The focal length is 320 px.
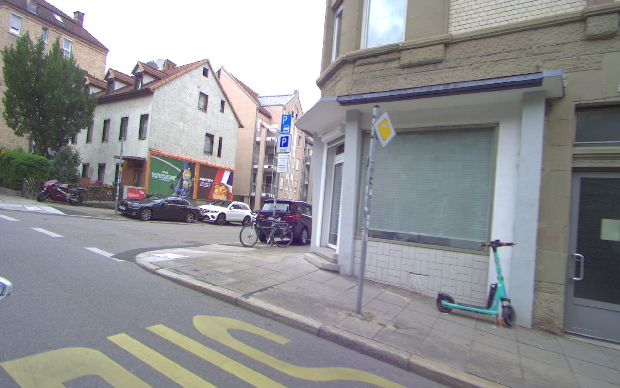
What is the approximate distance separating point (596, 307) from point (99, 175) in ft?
88.5

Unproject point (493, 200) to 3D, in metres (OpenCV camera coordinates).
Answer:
(3.07, -0.03, 5.38)

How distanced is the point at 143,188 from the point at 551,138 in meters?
20.7

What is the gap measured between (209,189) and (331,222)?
18520 mm

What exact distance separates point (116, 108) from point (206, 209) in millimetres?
10067

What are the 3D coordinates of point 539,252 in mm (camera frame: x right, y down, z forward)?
(3546, 747, 4947)

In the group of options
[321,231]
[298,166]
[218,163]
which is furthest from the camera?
[298,166]

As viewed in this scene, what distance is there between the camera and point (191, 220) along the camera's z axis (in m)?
18.5

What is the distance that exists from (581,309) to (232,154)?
24879 mm

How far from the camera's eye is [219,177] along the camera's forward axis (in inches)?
1000

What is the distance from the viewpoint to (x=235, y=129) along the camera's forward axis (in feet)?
87.9

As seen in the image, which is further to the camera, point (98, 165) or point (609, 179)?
point (98, 165)

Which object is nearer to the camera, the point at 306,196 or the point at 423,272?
the point at 423,272

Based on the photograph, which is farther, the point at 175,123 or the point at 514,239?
the point at 175,123

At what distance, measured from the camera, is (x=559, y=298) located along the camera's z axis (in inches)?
189

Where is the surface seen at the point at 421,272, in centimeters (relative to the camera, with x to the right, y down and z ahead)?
(204, 124, 588)

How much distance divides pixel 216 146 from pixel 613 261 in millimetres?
24176

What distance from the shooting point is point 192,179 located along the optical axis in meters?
23.2

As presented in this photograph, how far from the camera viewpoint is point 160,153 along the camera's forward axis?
20.9 m

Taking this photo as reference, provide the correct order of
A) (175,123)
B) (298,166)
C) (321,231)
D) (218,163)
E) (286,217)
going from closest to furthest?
(321,231) < (286,217) < (175,123) < (218,163) < (298,166)

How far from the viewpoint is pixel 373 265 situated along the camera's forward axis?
633 cm

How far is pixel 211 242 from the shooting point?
1121cm

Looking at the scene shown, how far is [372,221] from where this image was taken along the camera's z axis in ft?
21.2
